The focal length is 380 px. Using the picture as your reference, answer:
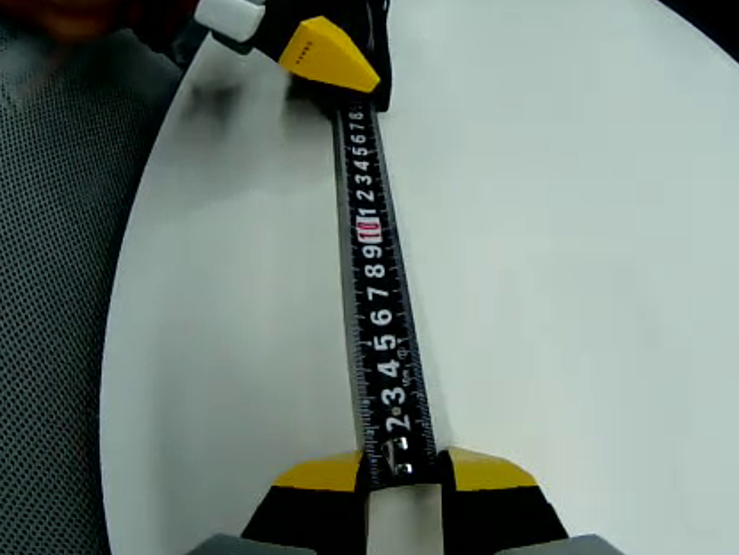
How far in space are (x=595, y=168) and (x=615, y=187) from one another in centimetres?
1.6

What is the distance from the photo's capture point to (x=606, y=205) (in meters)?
0.160

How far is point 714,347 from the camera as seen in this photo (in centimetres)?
11.9

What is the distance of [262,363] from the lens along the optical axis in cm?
14.9

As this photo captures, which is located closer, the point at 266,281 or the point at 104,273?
the point at 266,281

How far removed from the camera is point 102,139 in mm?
215

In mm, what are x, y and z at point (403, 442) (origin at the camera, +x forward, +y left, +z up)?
(113, -10, -53)

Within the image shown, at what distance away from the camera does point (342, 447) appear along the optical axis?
13.0 centimetres

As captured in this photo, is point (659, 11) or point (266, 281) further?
point (659, 11)

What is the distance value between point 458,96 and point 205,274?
0.574 ft

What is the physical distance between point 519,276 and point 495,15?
0.847 ft

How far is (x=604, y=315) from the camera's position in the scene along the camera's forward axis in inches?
5.37

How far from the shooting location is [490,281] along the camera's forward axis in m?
0.151

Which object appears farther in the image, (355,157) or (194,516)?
(355,157)

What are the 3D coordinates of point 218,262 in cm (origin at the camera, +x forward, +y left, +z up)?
(17.5, 7.4, 0.7)

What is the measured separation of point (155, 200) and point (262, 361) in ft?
0.435

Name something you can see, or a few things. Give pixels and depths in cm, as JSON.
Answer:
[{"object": "dark numbered blade", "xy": [376, 292], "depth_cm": 14.0}, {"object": "case", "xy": [344, 0], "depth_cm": 15.6}]

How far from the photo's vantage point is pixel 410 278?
0.515 ft
